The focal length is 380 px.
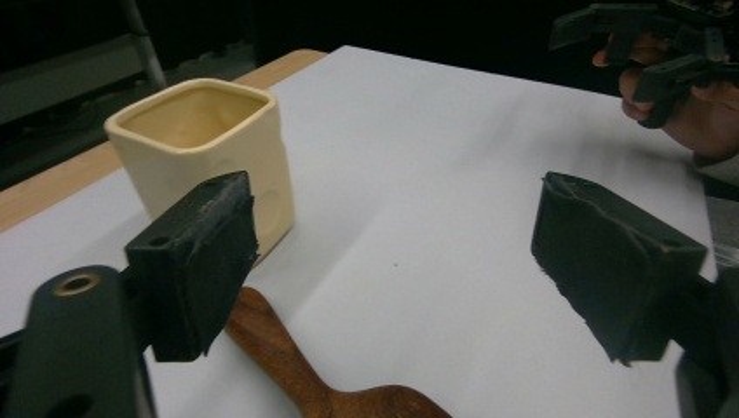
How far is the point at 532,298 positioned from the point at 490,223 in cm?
7.6

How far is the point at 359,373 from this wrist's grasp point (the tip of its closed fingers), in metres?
0.15

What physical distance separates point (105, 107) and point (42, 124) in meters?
0.24

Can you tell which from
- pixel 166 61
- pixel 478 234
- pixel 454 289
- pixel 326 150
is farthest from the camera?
pixel 166 61

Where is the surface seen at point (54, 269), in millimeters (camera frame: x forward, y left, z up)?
(282, 237, -45)

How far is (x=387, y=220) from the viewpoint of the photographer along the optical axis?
0.32 metres

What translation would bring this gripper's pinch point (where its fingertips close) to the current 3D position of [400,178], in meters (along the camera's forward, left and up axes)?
(0.259, -0.025, 0.025)

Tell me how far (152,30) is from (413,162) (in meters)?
1.81

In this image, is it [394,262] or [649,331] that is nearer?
[649,331]

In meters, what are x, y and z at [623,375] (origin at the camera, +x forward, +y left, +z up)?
(0.223, -0.151, -0.099)

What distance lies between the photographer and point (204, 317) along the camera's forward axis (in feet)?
0.26

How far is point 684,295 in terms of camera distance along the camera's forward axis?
0.07 metres

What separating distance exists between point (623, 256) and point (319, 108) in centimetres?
43.6

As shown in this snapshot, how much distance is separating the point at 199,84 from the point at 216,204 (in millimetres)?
219

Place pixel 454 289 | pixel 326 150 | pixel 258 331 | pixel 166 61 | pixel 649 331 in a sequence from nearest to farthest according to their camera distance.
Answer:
pixel 649 331, pixel 258 331, pixel 454 289, pixel 326 150, pixel 166 61

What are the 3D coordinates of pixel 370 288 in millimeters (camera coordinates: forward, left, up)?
(270, 0, -56)

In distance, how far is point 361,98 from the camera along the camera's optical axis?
493 mm

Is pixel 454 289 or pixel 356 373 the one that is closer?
pixel 356 373

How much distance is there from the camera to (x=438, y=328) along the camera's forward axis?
24.7cm

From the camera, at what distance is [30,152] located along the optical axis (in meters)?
1.47

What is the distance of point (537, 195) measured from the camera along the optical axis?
1.141ft

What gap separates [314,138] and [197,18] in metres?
1.89

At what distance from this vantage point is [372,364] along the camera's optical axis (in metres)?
0.23

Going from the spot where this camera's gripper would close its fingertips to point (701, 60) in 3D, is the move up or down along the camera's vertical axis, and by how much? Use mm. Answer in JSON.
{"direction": "up", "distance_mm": 96}

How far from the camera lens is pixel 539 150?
403 millimetres

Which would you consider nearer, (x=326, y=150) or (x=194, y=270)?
(x=194, y=270)

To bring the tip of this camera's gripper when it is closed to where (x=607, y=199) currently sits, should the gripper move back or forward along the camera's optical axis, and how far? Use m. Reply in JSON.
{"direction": "back", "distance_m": 0.026}
